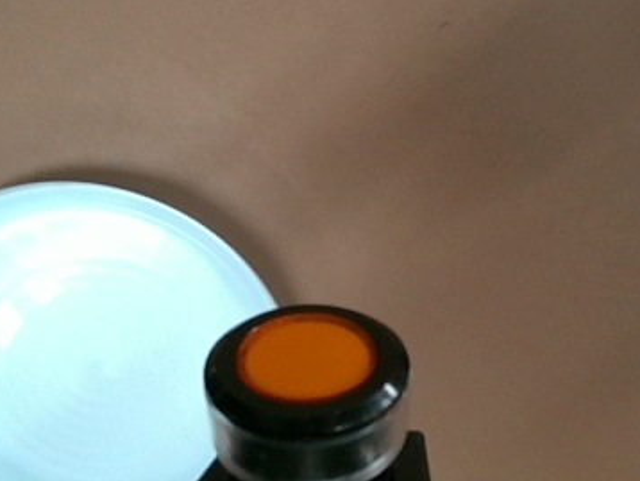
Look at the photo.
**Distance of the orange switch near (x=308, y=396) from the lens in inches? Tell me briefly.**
The camera is 4.6 inches from the orange switch near (x=308, y=396).

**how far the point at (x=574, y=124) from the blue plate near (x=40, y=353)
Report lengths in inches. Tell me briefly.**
They're about 10.2 inches apart.

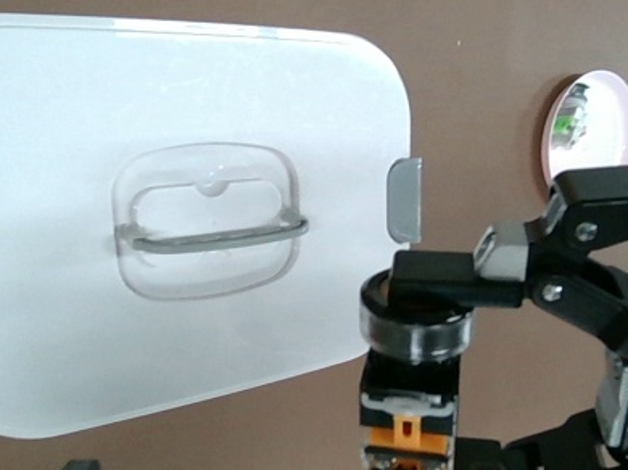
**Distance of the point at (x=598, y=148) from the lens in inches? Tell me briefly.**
The camera is 31.1 inches from the point at (x=598, y=148).

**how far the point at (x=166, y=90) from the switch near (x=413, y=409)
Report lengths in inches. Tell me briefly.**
They're about 10.3 inches apart.

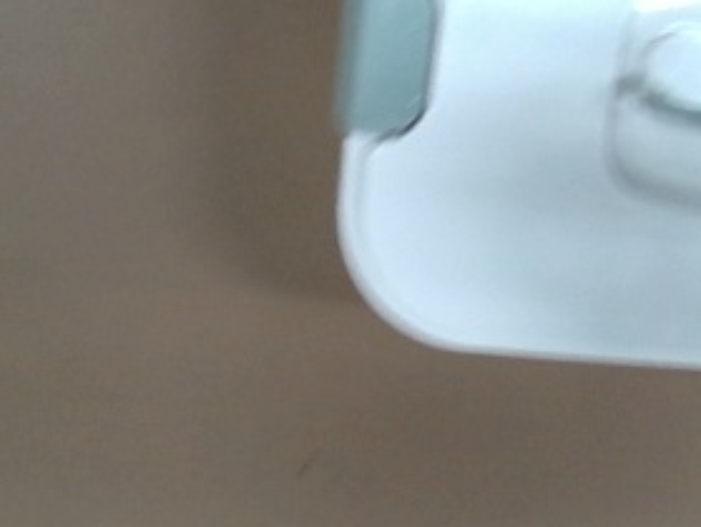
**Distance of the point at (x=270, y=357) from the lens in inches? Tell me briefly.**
The camera is 22.4 inches from the point at (x=270, y=357).

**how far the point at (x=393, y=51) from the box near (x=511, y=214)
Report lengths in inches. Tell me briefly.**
They're about 3.2 inches apart.

